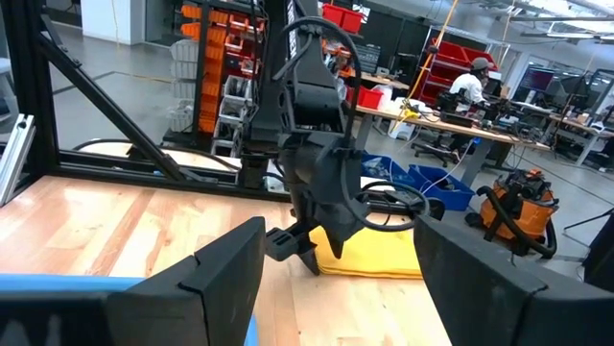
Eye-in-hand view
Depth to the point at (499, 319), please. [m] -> 0.065 m
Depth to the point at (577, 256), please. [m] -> 2.567 m
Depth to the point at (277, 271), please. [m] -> 0.452 m
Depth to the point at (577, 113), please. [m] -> 4.696 m
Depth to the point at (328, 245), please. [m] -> 0.527 m
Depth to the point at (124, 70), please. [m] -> 3.991 m
